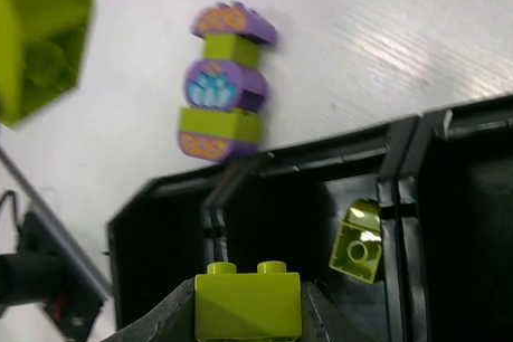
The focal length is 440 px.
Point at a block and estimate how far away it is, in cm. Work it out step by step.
Position in the image: (358, 244)
Edges: (350, 275), (371, 200)
Size in the image = sqrt((371 - 350)**2 + (275 - 200)**2) = 78 px
Physical size ~ 5.0 cm
Depth = focal length * physical size / size in the image = 440 * 5.0 / 78 = 28.2 cm
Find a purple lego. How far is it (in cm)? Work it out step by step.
Position in the image: (224, 18)
Edges: (234, 32), (237, 2)
Size in the image = sqrt((237 - 234)**2 + (32 - 2)**2) = 30 px
Physical size ~ 2.2 cm
Depth = focal length * physical size / size in the image = 440 * 2.2 / 30 = 32.3 cm
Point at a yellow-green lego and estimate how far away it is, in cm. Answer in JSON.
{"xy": [248, 309], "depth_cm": 13.0}
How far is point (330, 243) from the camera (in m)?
0.313
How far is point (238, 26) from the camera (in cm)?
31.9
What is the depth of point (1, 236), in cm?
64.5
